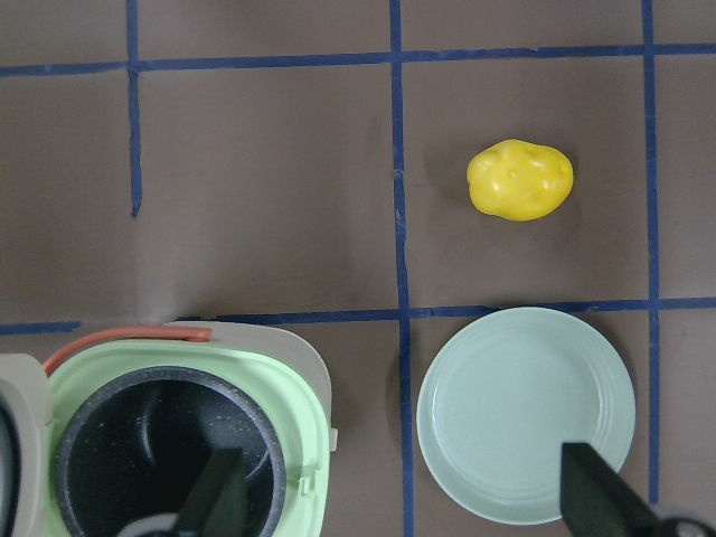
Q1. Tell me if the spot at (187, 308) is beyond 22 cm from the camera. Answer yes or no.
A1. Yes.

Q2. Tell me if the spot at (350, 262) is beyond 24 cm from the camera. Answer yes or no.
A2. Yes.

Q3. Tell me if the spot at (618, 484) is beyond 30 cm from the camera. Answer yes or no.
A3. No.

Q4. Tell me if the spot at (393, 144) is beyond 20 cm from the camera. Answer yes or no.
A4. Yes.

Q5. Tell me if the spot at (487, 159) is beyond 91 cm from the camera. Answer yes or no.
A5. No.

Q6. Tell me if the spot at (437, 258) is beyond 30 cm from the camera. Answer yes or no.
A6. Yes.

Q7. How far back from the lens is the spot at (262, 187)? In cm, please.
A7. Estimated at 48.3 cm.

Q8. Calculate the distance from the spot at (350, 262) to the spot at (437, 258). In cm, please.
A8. 8.2 cm

